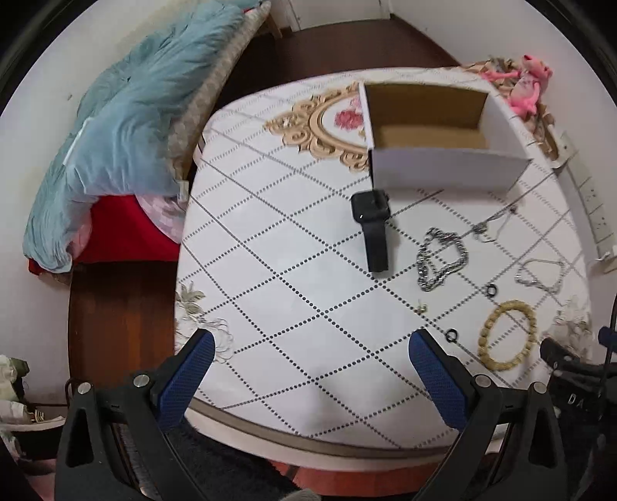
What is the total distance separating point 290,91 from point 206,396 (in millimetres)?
490

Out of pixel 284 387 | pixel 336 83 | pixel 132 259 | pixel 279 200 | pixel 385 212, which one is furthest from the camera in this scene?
pixel 132 259

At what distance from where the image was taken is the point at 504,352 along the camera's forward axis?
0.164m

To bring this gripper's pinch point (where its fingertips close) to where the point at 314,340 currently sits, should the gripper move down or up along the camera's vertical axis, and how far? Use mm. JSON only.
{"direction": "down", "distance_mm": 41}

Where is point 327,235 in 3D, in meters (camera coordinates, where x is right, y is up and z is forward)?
(0.019, 0.028, 0.249)

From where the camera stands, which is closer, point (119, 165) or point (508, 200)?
point (508, 200)

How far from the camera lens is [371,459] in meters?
0.171

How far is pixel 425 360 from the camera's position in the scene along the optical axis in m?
0.091

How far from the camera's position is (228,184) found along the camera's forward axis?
0.309 metres

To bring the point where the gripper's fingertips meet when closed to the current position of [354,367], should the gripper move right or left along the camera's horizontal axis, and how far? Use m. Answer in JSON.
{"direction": "right", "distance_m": 0.042}

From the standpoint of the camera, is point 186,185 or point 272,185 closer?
point 272,185

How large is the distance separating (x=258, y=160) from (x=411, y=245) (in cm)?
23.3

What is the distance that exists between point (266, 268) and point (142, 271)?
3.315 feet

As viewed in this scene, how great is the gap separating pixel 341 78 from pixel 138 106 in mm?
395

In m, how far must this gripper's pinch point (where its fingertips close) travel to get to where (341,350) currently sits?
0.099

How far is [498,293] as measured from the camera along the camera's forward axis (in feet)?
0.602

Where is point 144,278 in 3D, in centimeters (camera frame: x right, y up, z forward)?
(-77.1, -7.6, 91.3)

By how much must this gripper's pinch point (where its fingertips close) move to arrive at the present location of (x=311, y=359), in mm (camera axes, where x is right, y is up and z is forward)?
(2, -60, 85)

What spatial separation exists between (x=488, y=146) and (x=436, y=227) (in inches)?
6.24

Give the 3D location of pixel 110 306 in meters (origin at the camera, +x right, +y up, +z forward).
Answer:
(-1.091, -0.242, 0.943)

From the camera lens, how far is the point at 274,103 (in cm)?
34.5

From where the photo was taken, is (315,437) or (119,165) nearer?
(315,437)

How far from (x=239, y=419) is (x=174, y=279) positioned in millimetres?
815

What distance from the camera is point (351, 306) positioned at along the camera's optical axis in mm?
221

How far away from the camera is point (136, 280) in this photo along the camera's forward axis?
0.924 metres

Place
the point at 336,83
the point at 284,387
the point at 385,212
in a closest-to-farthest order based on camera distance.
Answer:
the point at 385,212 → the point at 284,387 → the point at 336,83

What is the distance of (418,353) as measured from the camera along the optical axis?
0.326ft
